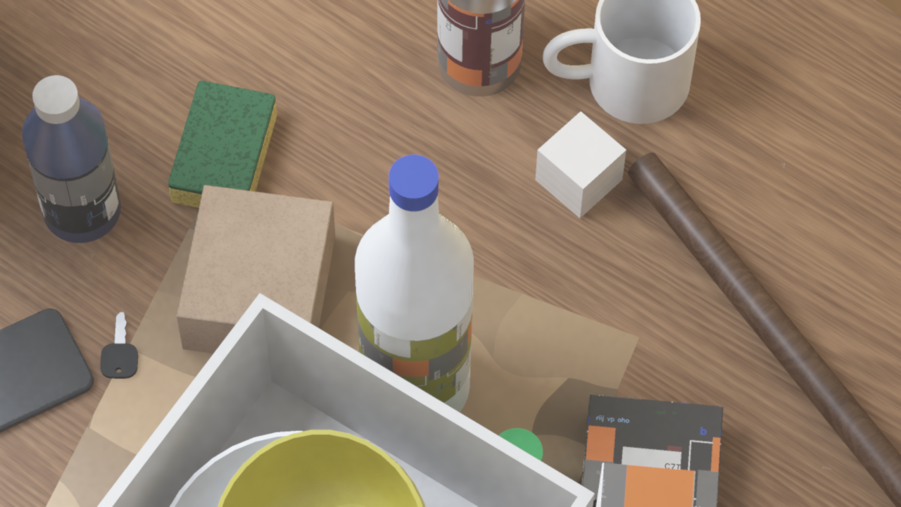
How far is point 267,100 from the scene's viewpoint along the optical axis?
6.600 feet

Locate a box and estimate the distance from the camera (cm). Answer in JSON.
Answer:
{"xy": [253, 261], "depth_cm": 192.3}

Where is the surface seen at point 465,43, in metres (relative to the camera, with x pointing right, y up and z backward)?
(0.011, 0.150, -1.985)

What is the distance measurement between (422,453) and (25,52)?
450 mm

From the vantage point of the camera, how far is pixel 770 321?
1939mm

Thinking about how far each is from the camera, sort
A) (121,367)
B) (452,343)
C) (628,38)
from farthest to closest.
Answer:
(628,38)
(121,367)
(452,343)

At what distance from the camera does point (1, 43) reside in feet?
6.78

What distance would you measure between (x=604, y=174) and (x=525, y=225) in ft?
0.23

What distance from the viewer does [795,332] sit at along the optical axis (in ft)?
6.35

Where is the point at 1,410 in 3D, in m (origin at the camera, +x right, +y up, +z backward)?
(-0.310, -0.109, -1.922)

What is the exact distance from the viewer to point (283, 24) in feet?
6.81

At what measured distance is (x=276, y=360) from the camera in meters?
1.90

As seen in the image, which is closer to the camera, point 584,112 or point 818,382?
point 818,382

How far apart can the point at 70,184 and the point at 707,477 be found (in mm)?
479

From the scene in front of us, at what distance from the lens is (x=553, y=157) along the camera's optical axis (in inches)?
77.73

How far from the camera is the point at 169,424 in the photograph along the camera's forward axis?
5.893ft

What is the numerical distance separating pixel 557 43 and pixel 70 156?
0.36 meters

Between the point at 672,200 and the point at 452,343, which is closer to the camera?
the point at 452,343

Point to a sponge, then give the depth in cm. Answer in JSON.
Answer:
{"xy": [222, 141], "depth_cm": 199.6}
